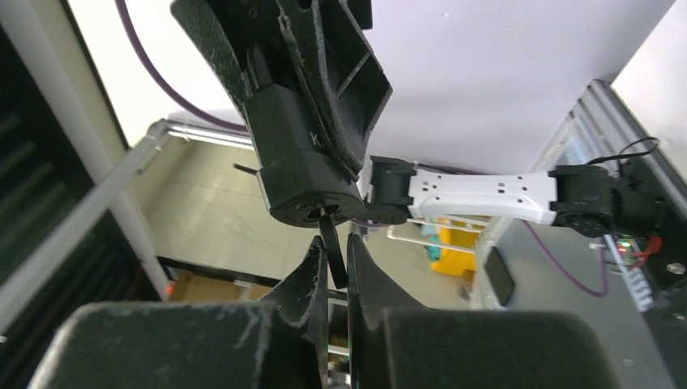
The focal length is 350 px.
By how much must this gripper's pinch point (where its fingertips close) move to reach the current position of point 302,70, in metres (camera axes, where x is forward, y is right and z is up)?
(0.007, -0.017, 0.074)

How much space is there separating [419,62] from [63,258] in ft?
2.469

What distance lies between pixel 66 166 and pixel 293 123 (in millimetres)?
2413

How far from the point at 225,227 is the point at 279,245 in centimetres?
50.0

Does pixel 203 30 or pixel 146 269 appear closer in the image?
pixel 203 30

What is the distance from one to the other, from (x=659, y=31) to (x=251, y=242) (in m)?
2.795

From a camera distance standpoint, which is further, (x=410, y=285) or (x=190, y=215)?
(x=190, y=215)

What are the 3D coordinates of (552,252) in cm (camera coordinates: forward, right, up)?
(68.6, 41.3, -10.9)

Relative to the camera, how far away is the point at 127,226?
2.490 metres

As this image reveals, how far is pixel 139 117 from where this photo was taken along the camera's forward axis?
2220mm

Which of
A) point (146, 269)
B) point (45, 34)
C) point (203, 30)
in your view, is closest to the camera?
point (203, 30)

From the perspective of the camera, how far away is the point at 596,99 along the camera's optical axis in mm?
640

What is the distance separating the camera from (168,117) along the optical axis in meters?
0.885

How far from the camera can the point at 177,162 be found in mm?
3431

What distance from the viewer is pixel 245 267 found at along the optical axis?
280.1cm

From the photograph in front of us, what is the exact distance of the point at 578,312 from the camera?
0.581 metres

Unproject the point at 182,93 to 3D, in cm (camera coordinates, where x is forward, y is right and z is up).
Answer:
(82.8, -38.5, 24.7)

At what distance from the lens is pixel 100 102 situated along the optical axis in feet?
6.674

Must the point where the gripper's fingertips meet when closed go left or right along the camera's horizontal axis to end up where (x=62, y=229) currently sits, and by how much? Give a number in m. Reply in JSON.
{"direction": "left", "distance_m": 0.514}

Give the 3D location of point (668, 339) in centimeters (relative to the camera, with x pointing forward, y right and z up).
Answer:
(41.9, 39.1, -17.1)

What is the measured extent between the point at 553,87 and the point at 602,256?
33.8cm

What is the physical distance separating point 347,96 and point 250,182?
328.5 cm

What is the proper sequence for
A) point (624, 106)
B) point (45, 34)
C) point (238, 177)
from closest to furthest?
point (624, 106) → point (45, 34) → point (238, 177)

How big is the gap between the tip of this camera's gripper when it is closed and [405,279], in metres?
2.833

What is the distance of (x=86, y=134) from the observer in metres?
1.894

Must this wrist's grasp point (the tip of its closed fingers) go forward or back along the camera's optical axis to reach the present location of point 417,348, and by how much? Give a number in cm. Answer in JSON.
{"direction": "back", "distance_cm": 11.8}

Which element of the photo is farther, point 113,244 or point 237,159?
point 237,159
